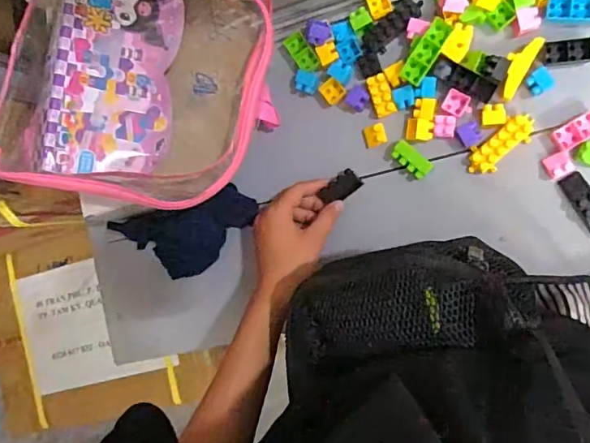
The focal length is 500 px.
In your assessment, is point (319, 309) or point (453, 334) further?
point (319, 309)

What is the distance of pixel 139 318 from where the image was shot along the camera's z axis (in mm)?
591

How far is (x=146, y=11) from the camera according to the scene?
0.45 m

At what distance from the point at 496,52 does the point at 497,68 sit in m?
0.02

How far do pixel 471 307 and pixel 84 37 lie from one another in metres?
0.38

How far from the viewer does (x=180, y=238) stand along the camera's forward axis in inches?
21.51

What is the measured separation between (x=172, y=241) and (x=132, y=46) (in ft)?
0.67

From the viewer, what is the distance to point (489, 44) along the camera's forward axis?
0.44 metres

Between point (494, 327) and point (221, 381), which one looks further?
point (221, 381)

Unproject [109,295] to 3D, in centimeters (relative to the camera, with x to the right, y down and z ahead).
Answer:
(-20.8, 8.3, 59.4)

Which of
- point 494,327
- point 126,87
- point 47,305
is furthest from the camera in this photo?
point 47,305

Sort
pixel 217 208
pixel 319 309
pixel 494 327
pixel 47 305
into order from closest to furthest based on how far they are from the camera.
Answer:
pixel 494 327 < pixel 319 309 < pixel 217 208 < pixel 47 305

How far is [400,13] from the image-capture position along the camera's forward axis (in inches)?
18.27

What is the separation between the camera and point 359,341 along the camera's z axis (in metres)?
0.34

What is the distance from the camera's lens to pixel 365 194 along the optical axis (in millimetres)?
492

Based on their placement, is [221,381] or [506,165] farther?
[506,165]

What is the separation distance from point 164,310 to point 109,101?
0.797ft

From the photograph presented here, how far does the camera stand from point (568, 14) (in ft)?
1.38

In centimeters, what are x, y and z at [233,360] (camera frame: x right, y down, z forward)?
(-4.8, 11.2, 41.9)

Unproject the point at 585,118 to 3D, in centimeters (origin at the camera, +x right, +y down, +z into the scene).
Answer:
(25.8, -9.1, 41.9)

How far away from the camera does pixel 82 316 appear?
38.21 inches

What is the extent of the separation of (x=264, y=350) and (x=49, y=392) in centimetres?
74.2

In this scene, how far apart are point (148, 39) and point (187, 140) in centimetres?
9.7
